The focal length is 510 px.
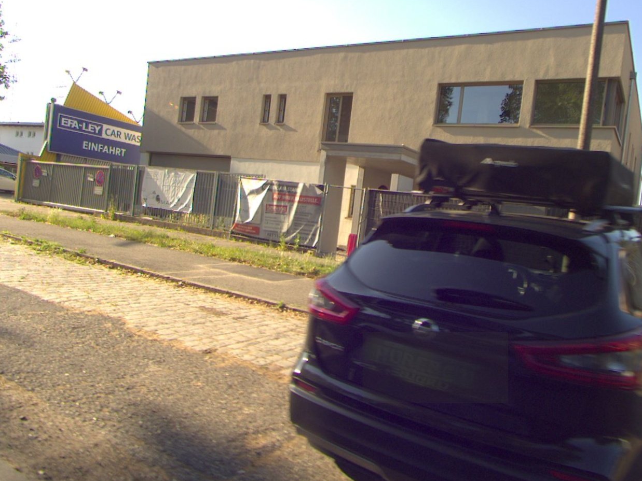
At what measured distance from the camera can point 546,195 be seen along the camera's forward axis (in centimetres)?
268

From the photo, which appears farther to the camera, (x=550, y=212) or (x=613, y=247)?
(x=550, y=212)

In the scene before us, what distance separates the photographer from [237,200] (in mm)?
16532

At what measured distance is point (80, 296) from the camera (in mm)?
7113

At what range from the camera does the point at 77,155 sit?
27.2 metres

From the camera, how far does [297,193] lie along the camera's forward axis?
15080 mm

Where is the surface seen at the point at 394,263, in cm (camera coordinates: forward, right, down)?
(268, 39, 11)

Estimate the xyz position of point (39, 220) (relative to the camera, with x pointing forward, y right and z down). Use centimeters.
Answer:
(1586, -839, -58)

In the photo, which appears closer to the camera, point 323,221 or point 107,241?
point 107,241

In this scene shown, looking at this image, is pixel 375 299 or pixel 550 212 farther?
pixel 550 212

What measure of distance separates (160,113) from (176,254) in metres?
17.0

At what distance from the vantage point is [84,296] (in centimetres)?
707

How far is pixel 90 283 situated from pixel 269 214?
25.6 ft

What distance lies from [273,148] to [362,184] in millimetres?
7017

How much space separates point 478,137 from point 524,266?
15829 millimetres

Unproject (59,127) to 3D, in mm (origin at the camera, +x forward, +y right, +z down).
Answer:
(26244, -12933, -5407)

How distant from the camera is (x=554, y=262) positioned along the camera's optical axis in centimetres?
223

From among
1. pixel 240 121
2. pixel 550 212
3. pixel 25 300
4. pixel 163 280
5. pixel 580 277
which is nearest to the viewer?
pixel 580 277

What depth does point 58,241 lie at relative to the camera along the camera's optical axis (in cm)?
1175

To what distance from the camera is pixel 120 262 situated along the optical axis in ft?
32.1

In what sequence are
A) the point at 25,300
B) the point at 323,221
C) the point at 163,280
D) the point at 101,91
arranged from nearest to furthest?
the point at 25,300, the point at 163,280, the point at 323,221, the point at 101,91

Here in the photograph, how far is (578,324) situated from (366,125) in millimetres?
18220

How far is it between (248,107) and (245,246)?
9.88 metres
